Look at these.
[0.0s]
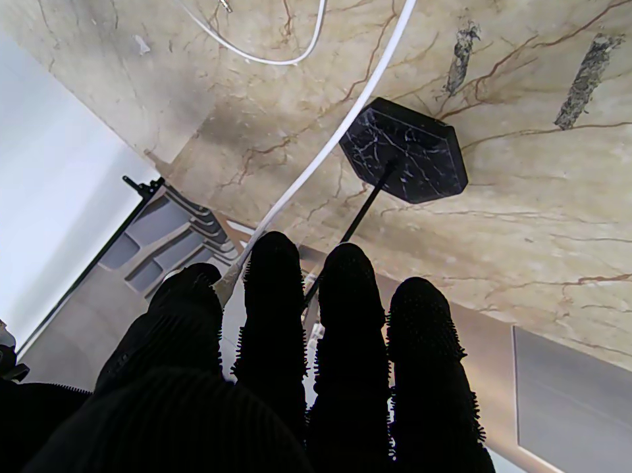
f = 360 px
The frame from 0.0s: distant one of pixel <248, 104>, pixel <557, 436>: pixel <557, 436>
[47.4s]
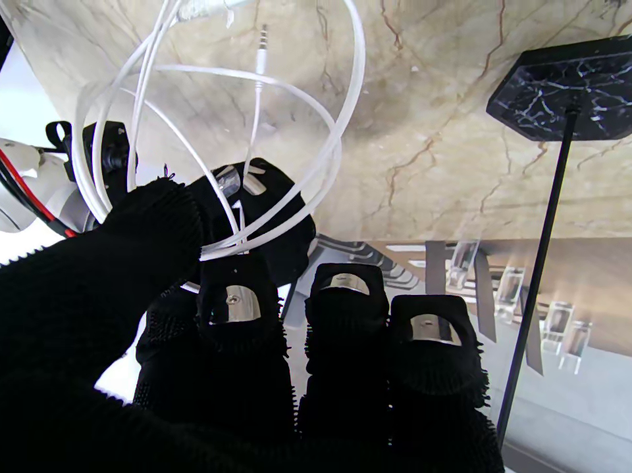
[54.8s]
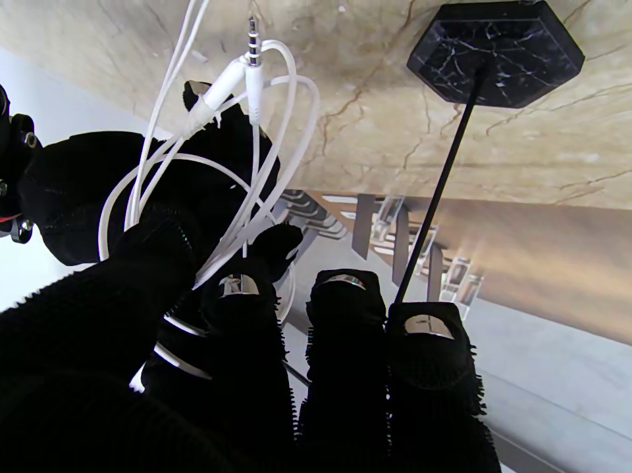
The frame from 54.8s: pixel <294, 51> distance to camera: 322 millimeters
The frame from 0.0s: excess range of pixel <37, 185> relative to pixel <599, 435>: 885 millimeters
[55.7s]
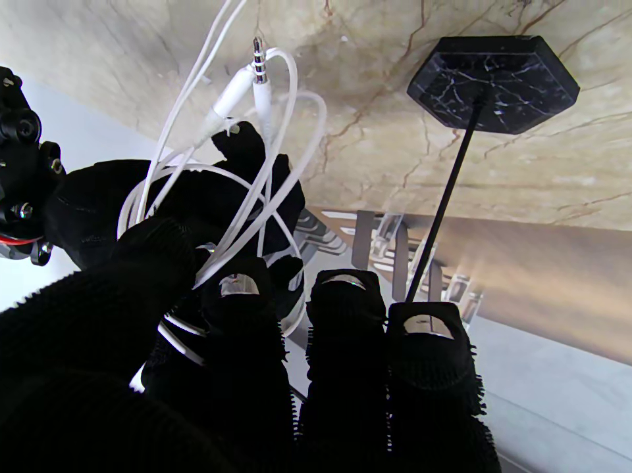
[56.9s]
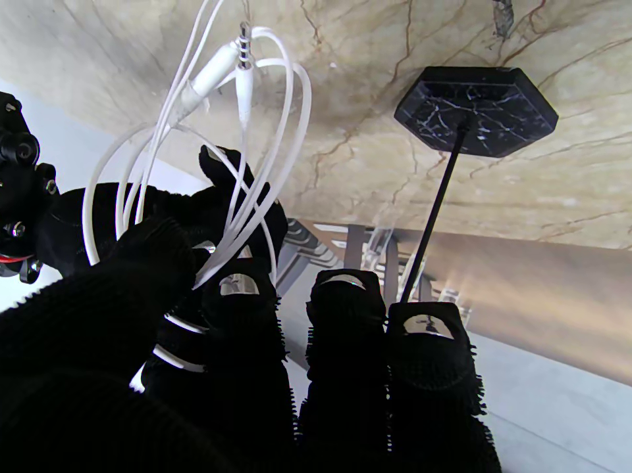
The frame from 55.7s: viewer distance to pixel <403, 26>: 236 millimeters
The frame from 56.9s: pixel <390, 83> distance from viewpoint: 271 millimeters
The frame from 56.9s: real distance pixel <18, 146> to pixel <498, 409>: 544 millimeters
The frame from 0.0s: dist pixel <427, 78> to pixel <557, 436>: 400 millimeters
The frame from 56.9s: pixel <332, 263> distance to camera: 823 millimeters
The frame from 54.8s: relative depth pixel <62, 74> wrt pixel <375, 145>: 155 millimeters
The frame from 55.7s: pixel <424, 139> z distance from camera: 369 millimeters
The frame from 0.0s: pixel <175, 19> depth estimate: 291 millimeters
